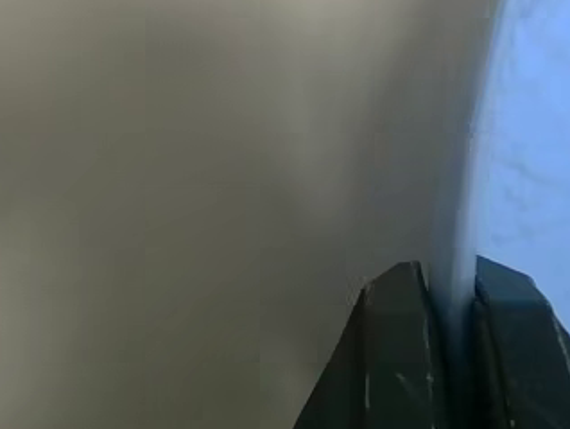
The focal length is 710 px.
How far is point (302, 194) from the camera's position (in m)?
0.121

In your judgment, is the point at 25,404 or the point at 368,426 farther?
the point at 25,404

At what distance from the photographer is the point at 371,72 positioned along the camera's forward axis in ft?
0.431

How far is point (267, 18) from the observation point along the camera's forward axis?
0.409ft

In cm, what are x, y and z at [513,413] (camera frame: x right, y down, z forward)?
(2.1, 1.8, 6.3)

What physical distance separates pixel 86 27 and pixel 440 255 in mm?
65

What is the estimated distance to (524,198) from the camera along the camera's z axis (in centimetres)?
11.1

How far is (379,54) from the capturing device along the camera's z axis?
13.3 centimetres

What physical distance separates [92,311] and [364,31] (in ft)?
0.228

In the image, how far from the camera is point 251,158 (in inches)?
4.69

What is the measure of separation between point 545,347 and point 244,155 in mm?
63

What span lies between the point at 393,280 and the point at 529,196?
0.140 ft

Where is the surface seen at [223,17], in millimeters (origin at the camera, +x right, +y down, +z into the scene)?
(-10, -33, 122)

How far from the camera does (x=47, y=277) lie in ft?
0.335

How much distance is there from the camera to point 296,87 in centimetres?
12.5

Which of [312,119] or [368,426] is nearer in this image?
[368,426]

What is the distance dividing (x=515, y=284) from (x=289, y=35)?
66mm

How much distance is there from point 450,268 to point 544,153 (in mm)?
41

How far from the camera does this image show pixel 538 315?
0.242ft

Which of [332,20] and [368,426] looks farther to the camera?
[332,20]

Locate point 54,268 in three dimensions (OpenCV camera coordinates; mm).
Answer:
(-31, 7, 103)
